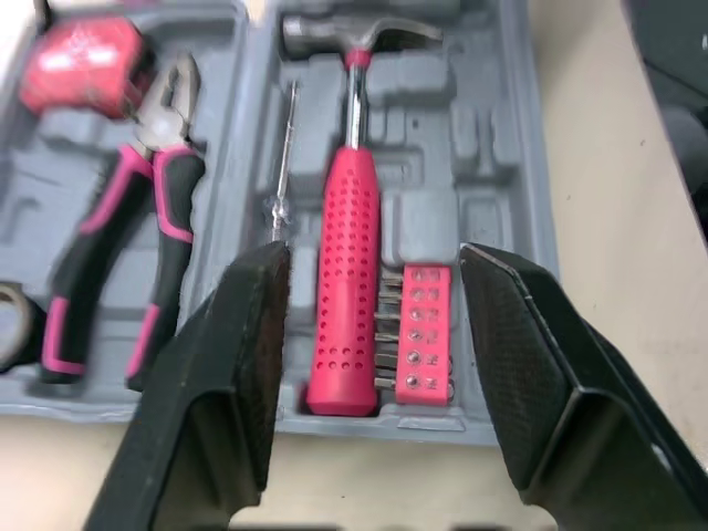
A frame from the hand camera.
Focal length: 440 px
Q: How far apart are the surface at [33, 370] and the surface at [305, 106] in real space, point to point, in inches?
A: 6.0 inches
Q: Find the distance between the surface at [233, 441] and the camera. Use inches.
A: 2.5 inches
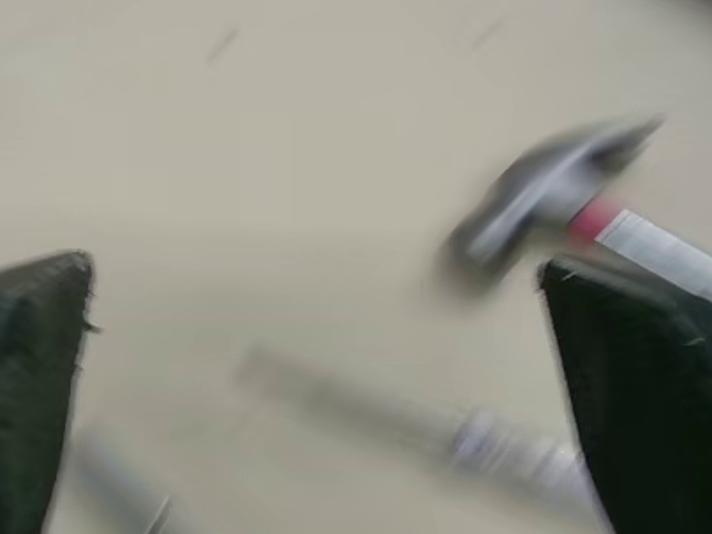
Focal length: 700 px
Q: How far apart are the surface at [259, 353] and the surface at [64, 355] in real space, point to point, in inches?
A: 4.2 inches
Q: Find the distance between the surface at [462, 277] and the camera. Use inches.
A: 8.1 inches
